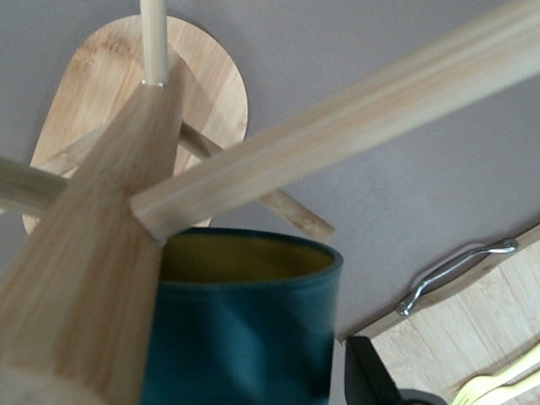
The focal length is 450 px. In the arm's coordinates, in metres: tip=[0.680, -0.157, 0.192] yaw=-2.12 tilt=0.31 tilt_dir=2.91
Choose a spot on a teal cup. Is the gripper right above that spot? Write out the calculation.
Teal cup: pixel (238, 378)
Going straight down, the gripper lands at: (200, 177)
Error right in the picture ≈ 0.005 m
Error up in the picture ≈ 0.034 m, ignoring height (the point only appears below the landing spot because of the viewpoint)
Picture right, in the arm's axes = (cos(yaw), sin(yaw)) = (cos(-2.12), sin(-2.12)) = (-0.522, -0.853)
Picture up, in the arm's axes = (-sin(yaw), cos(yaw)) = (0.853, -0.522)
Move = error right * picture right + error up * picture up = 0.005 * (-0.522, -0.853) + 0.034 * (0.853, -0.522) = (0.026, -0.022) m
Goal = tip + move = (0.680, -0.157) + (0.026, -0.022) = (0.706, -0.179) m
Length of the move = sqrt(0.026^2 + (-0.022)^2) = 0.034 m
Lined up (within 0.02 m)? 0.034 >= 0.02, so no
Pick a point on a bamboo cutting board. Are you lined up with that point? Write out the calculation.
Bamboo cutting board: pixel (481, 320)
Going straight down, the gripper lands at: (200, 177)
Error right in the picture ≈ 0.248 m
Error up in the picture ≈ -0.148 m
Picture right, in the arm's axes = (cos(yaw), sin(yaw)) = (cos(-2.12), sin(-2.12)) = (-0.522, -0.853)
Picture up, in the arm's axes = (-sin(yaw), cos(yaw)) = (0.853, -0.522)
Move = error right * picture right + error up * picture up = 0.248 * (-0.522, -0.853) + (-0.148) * (0.853, -0.522) = (-0.256, -0.134) m
Goal = tip + move = (0.680, -0.157) + (-0.256, -0.134) = (0.424, -0.291) m
Length of the move = sqrt((-0.256)^2 + (-0.134)^2) = 0.289 m
Lined up (within 0.02 m)? 0.289 >= 0.02, so no
